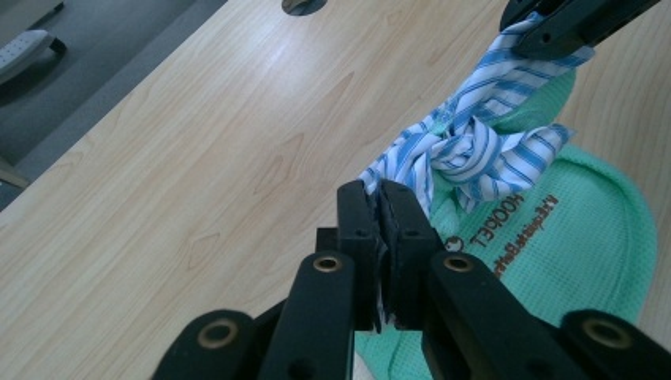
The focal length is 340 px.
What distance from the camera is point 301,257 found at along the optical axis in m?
0.23

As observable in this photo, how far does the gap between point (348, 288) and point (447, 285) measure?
0.060ft

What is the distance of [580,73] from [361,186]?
243 mm

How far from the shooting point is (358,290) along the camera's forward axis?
7.8 cm

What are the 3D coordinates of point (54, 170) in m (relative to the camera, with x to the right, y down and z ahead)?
(-0.247, -0.017, 0.301)

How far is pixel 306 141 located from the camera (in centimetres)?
26.7

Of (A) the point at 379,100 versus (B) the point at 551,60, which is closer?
(B) the point at 551,60

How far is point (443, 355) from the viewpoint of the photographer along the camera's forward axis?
6.6 cm

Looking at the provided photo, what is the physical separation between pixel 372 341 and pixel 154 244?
17.0 centimetres

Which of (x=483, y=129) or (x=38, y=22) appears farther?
(x=38, y=22)

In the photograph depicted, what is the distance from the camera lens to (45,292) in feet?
0.82

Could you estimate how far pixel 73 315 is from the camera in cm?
23.7

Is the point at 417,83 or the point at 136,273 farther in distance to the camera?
the point at 417,83

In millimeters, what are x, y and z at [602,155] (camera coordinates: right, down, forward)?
(174, -22, 220)

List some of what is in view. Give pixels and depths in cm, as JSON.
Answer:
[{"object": "knotted blue-and-white striped cloth strip", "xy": [466, 146], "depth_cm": 10.5}]

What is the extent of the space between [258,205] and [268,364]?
20.7 centimetres

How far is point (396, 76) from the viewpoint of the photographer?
0.28 m

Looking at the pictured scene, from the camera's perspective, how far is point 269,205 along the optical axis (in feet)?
0.81
